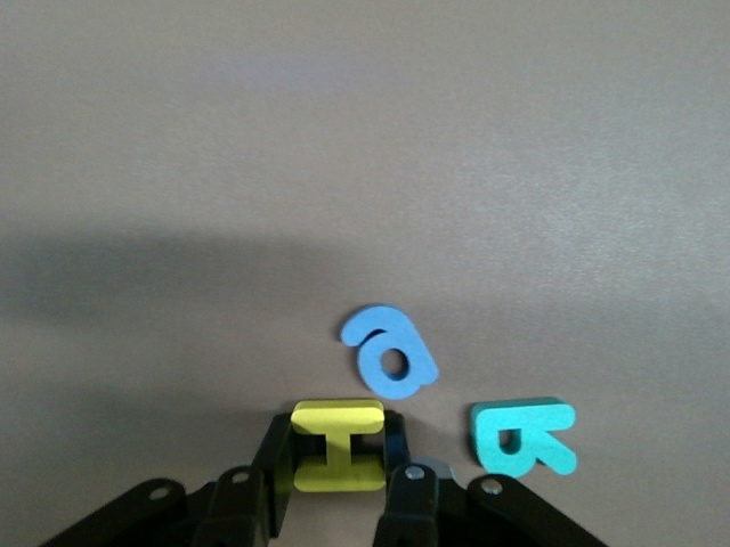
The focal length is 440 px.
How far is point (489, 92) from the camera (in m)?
0.15
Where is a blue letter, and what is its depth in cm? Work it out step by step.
Location: (379, 329)
Edge pixels: (363, 308), (412, 395)
Apparent size = √((412 − 363)² + (395 − 308)²) = 100 px
True size ≈ 3.5 cm
Distance from the camera = focal length × true size ÷ apparent size = 440 × 3.5 ÷ 100 = 15.4 cm
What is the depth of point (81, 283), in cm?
15.9
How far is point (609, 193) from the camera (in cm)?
15.6
